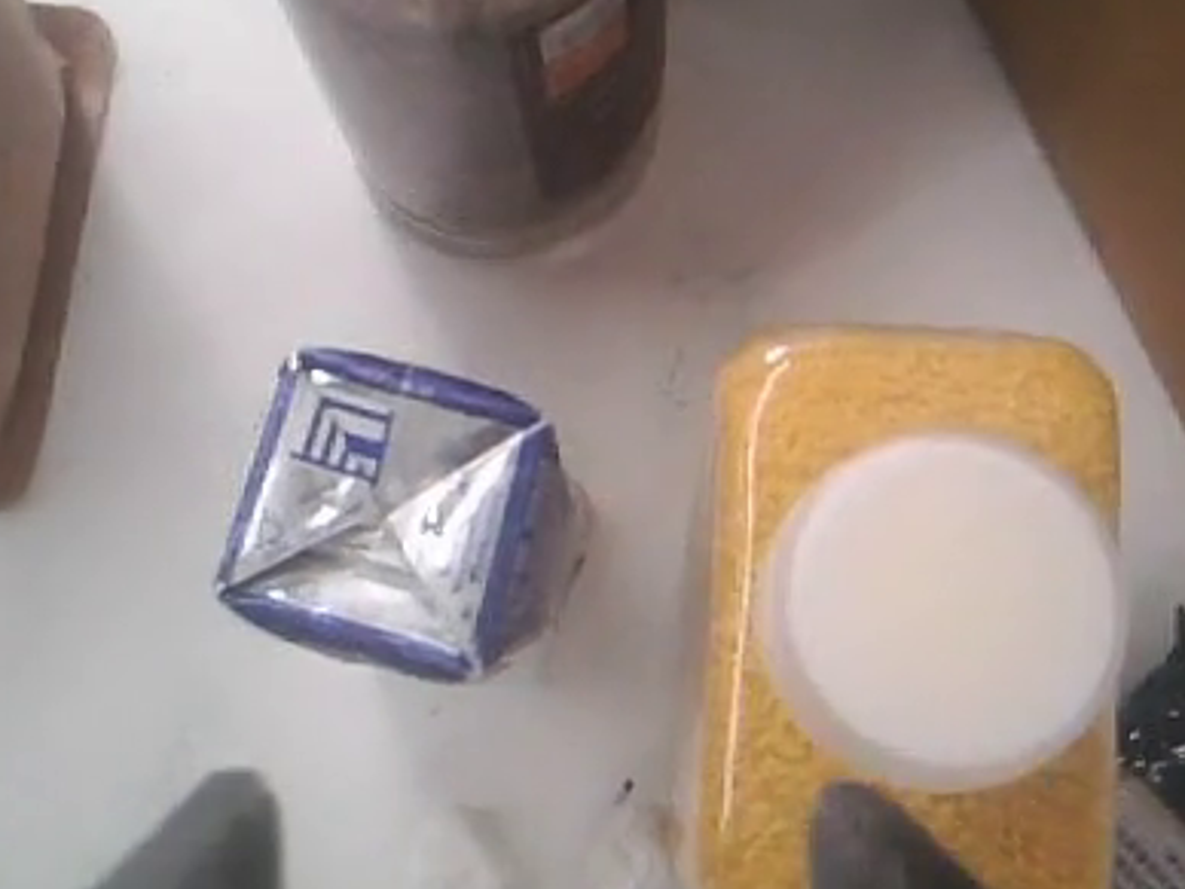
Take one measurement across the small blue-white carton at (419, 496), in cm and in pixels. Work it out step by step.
Actual span ≈ 4.7 cm
Endpoints: (365, 665), (458, 377)
Span in pixels = √((458 - 365)² + (665 - 377)²) = 303 px
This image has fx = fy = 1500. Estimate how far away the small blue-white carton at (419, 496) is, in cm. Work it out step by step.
Distance = focal length · actual span / span in pixels = 1500 · 4.7 / 303 = 23.3 cm
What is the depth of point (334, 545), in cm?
23.2
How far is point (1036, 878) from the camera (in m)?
0.180
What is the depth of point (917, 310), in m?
0.337
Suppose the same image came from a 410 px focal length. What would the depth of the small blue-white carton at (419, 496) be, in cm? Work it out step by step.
Distance = focal length · actual span / span in pixels = 410 · 4.7 / 303 = 6.4 cm
